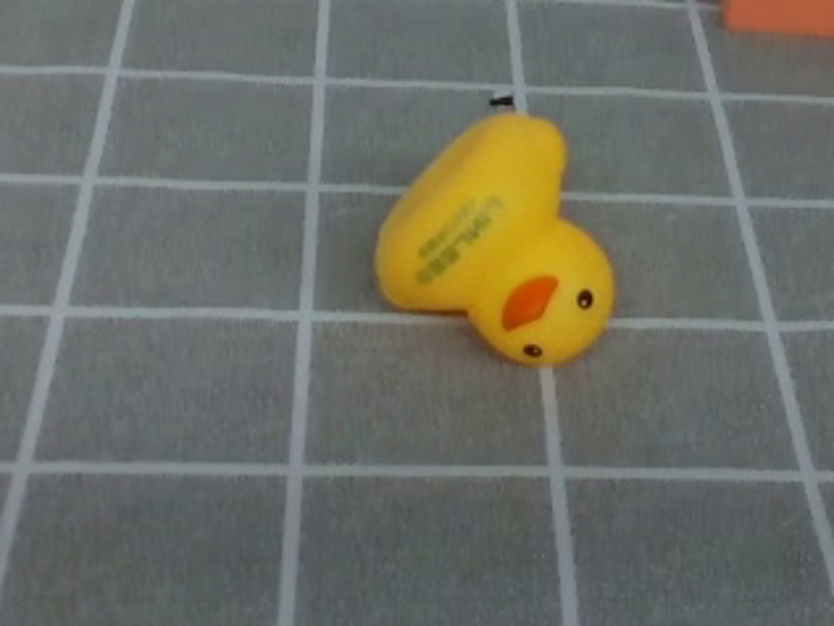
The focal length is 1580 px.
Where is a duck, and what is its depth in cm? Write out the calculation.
Position in the image: (472, 243)
Edges: (412, 185), (615, 280)
Apparent size = sqrt((615 - 412)^2 + (280 - 185)^2) = 224 px
Actual size ≈ 4.5 cm
Distance = focal length * actual size / apparent size = 1580 * 4.5 / 224 = 31.7 cm
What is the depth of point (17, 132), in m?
0.367
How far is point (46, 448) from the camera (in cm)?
29.9
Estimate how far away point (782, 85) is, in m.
0.405
